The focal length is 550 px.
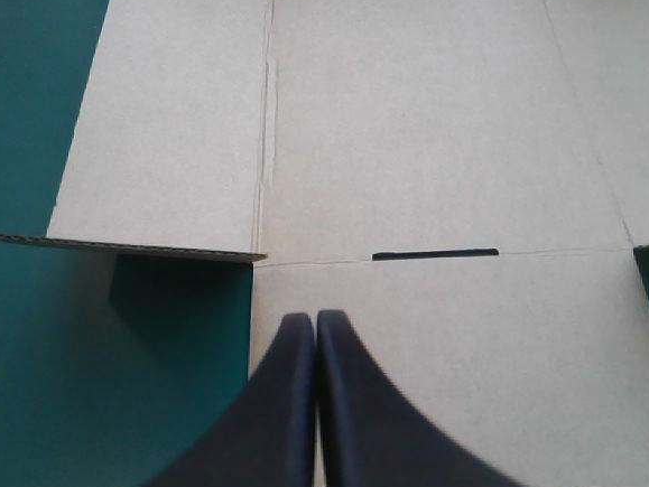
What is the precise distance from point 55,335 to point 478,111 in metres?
0.24

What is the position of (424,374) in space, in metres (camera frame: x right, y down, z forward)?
(0.042, 0.055, 0.241)

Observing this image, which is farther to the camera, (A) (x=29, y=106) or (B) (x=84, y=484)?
(A) (x=29, y=106)

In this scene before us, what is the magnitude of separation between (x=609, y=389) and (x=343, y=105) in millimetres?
186

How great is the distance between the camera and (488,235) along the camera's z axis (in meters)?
0.27

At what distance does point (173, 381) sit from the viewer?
24.3 centimetres

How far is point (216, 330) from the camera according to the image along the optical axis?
0.25 meters

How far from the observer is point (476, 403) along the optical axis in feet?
0.77

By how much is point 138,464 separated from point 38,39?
267mm

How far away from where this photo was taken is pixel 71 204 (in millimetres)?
286

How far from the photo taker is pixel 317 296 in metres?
0.26

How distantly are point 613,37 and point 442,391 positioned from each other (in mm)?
232

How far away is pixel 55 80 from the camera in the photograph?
32.5 cm

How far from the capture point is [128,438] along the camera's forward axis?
0.768ft

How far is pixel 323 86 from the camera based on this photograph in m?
0.31

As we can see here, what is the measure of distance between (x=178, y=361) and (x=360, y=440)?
0.19 metres

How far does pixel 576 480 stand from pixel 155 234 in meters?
0.21

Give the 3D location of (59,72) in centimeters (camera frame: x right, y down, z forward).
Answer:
(-16.0, -10.4, 32.8)

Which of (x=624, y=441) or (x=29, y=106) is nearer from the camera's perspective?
(x=624, y=441)

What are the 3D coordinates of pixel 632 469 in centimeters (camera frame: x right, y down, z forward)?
(11.7, 8.6, 22.3)
